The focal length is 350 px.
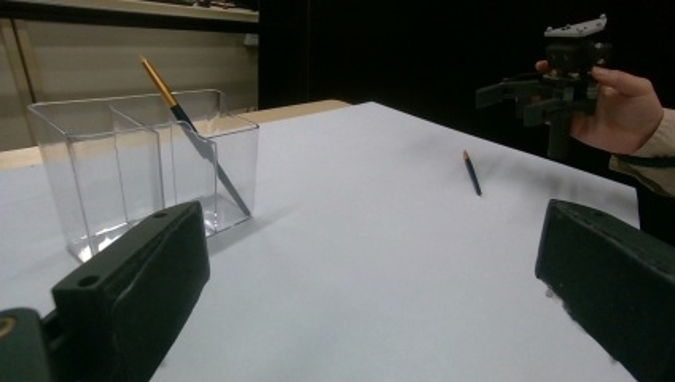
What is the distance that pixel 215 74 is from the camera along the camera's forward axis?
1.731m

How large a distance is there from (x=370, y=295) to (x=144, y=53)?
5.101 feet

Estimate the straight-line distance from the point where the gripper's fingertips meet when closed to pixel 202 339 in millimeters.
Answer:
145

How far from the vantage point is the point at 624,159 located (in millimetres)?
432

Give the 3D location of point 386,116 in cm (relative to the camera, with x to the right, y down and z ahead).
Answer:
(9.5, -14.6, 68.2)

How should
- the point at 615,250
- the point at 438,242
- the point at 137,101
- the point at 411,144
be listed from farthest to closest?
the point at 411,144
the point at 438,242
the point at 137,101
the point at 615,250

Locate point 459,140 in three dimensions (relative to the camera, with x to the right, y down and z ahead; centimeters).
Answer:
(21.7, -9.0, 61.6)

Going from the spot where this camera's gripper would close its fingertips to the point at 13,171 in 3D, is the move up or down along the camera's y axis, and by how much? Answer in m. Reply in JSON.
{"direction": "up", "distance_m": 0.026}

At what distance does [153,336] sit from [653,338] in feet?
0.302

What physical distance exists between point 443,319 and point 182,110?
246 mm

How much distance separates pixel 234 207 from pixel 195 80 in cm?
159.2

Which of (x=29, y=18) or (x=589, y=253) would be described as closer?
(x=589, y=253)

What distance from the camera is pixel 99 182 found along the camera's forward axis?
0.192 m

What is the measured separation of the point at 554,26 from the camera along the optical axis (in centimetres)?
103.8

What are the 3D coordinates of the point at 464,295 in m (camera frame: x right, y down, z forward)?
(0.098, 0.081, 0.268)

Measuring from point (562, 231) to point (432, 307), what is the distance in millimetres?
186

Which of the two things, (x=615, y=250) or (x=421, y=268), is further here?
(x=421, y=268)

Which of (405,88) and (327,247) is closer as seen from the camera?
(327,247)

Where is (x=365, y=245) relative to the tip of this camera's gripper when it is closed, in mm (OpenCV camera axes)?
(14, 41, 190)

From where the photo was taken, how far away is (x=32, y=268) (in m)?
0.222

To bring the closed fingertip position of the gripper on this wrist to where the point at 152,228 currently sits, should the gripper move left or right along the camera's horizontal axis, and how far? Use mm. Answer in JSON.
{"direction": "left", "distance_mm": 50}

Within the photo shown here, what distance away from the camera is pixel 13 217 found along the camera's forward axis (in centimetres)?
26.0

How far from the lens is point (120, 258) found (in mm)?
62

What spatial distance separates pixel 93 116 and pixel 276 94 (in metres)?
1.419

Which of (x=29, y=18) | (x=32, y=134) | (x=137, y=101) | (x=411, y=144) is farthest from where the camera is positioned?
(x=32, y=134)

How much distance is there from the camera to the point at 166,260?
0.232 feet

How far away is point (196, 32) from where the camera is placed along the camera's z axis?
5.107 feet
